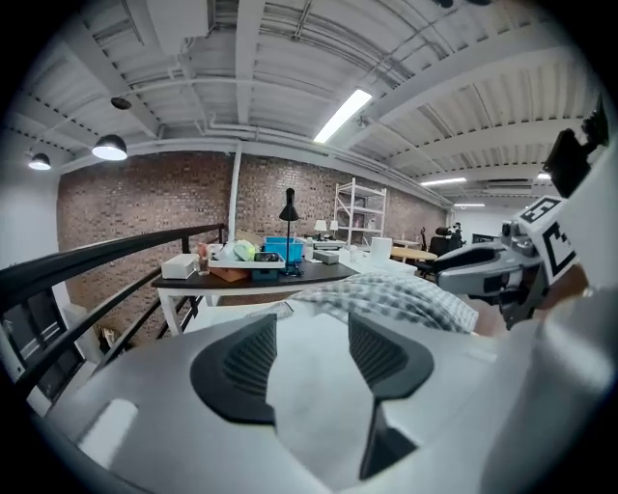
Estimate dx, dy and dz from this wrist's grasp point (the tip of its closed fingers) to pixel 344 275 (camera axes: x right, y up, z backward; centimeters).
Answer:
(18.8, -14.4, -78.1)

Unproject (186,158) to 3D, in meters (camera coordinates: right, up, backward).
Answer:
(-2.403, 1.632, -2.032)

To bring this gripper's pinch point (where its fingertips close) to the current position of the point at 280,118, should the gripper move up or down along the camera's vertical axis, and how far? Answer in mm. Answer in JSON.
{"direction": "up", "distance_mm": 2328}

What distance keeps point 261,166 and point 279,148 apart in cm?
54.8

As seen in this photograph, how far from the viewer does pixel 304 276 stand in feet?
2.76

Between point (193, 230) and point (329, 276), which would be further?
point (193, 230)

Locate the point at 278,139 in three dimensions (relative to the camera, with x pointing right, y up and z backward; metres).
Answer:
(-0.622, 1.900, -2.282)

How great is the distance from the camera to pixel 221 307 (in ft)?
1.45

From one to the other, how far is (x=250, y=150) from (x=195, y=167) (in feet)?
3.66

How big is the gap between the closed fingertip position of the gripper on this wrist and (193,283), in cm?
78.2

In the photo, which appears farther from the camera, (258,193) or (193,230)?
(258,193)

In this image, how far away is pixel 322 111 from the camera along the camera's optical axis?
192.7 centimetres

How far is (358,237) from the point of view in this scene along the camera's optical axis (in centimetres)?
359.4

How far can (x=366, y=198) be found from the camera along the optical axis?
11.720 ft

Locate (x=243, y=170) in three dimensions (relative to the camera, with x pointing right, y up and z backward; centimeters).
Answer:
(-132.6, 141.9, -248.1)

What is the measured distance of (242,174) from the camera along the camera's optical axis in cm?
248.6

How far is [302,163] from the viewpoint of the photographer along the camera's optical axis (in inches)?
113.29

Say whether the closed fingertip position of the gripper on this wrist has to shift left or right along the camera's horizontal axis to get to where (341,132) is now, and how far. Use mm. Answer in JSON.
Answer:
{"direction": "right", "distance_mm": 550}

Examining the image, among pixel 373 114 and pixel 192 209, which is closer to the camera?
pixel 373 114

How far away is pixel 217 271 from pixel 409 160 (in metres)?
4.01

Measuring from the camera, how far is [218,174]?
7.642ft

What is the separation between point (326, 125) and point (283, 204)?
5.409 feet

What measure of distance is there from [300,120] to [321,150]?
2.324 feet

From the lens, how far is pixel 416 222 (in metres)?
4.50

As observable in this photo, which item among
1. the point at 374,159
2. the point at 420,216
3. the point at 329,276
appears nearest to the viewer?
the point at 329,276

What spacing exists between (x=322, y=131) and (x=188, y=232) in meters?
2.03

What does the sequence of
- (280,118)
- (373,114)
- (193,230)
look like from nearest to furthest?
(193,230) → (373,114) → (280,118)
